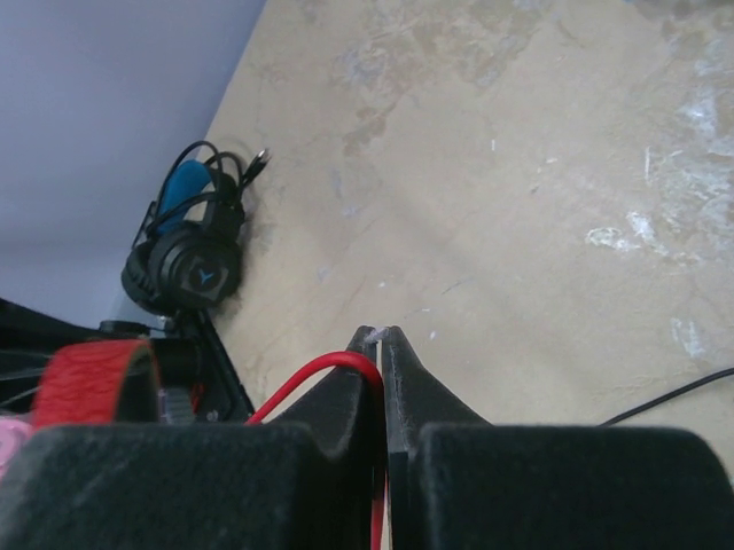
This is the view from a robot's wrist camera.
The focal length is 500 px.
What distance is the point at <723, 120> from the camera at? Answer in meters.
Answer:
That's 0.277 m.
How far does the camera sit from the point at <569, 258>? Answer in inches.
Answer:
Somewhere near 13.1 in.
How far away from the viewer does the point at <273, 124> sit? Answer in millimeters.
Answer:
About 596 mm from the camera.
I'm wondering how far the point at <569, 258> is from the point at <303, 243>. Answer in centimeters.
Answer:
Best guess: 28.8 cm.
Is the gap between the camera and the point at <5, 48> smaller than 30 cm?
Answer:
No.
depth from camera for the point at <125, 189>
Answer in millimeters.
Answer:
Estimated at 761 mm.
